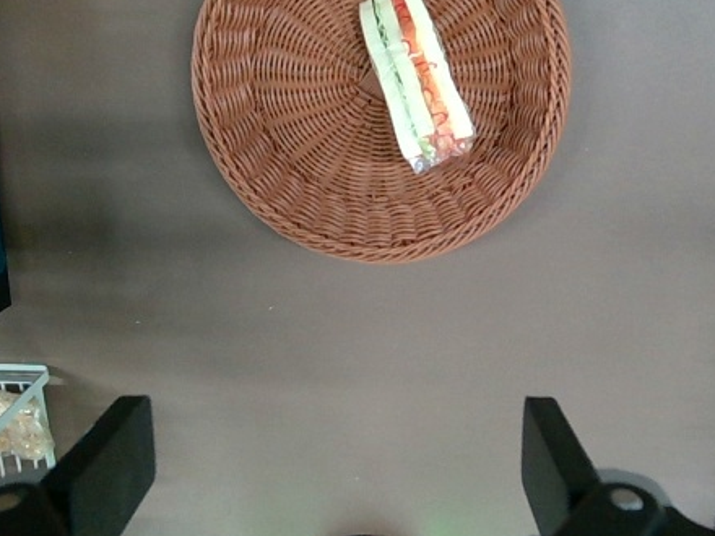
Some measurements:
Q1. What left-right shift would put the TCP in line with the sandwich?
A) 3cm to the right
B) 3cm to the left
A1. A)

Q2. What left-right shift would put the TCP in line with the basket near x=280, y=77?
A) 8cm to the left
B) 8cm to the right
A2. A)

Q3. How much reach is still needed along the approach axis to get level with the basket?
A) 81cm
B) 19cm
C) 9cm
D) 39cm
A3. D)

Q4. how much further does the gripper need to advance to be level with the sandwich
A) 14cm
B) 67cm
C) 31cm
D) 6cm
A4. C)

Q5. What's the vertical misalignment between the gripper heading and the basket, seen in the wrist cam?
A) 10cm up
B) 10cm down
A5. A)

